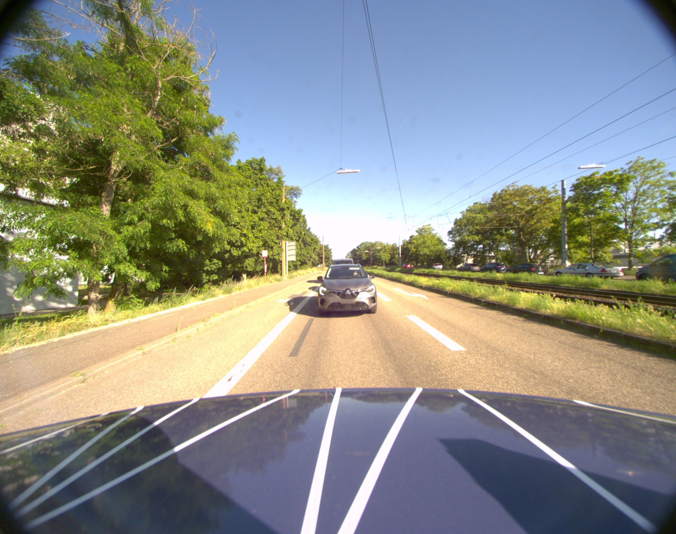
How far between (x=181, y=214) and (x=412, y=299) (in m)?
9.73

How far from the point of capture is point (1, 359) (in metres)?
4.56

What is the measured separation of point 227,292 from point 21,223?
772 centimetres

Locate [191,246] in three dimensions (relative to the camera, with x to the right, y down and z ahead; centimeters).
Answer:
(-726, -115, 1161)

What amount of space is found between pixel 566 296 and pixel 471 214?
36867 mm

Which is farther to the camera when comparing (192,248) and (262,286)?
(262,286)

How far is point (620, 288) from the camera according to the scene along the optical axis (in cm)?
1132

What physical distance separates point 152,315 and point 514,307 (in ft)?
38.0

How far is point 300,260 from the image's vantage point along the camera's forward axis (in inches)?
1954

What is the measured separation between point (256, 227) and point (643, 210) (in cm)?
3858

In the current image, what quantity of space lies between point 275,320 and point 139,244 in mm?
5281

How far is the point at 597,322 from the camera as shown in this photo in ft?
16.2

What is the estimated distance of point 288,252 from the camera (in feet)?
104

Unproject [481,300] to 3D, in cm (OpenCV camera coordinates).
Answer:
(518, 113, 863)

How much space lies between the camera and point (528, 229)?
33722 millimetres

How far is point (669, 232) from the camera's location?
67.3 feet

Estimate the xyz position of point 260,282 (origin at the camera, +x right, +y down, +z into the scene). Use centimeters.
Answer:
(-629, 101, 1891)

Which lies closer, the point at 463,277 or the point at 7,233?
the point at 7,233

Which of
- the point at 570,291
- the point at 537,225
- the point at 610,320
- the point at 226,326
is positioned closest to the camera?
the point at 610,320

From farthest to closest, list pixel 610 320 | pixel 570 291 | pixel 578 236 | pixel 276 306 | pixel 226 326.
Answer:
1. pixel 578 236
2. pixel 570 291
3. pixel 276 306
4. pixel 226 326
5. pixel 610 320

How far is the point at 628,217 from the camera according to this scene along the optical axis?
83.6 ft

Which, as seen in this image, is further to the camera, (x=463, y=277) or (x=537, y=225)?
(x=537, y=225)

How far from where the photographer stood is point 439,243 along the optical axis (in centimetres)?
6956
